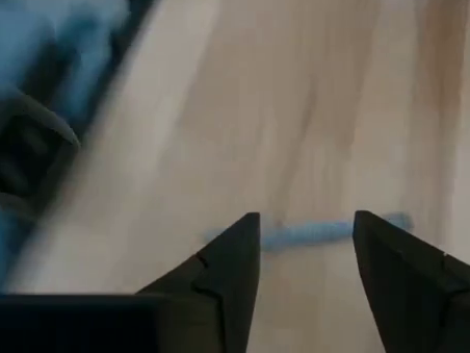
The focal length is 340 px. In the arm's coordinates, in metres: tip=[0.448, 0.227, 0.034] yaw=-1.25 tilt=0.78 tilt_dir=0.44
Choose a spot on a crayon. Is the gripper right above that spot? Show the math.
Crayon: at (319, 233)
Spot straight below the gripper: (308, 247)
Gap right in the picture ≈ 0.005 m
Gap up in the picture ≈ 0.006 m
Picture right, in the arm's axes = (cos(yaw), sin(yaw)) = (cos(-1.25), sin(-1.25)) = (0.315, -0.949)
Picture up, in the arm's axes = (-sin(yaw), cos(yaw)) = (0.949, 0.315)
Move = gap right × picture right + gap up × picture up = 0.005 × (0.315, -0.949) + 0.006 × (0.949, 0.315) = (0.007, -0.003) m
New position = tip + move = (0.448, 0.227) + (0.007, -0.003) = (0.455, 0.224) m
Distance to move = √(0.007² + (-0.003)²) = 0.008 m
Lined up (within 0.02 m)? 0.008 < 0.02, so yes
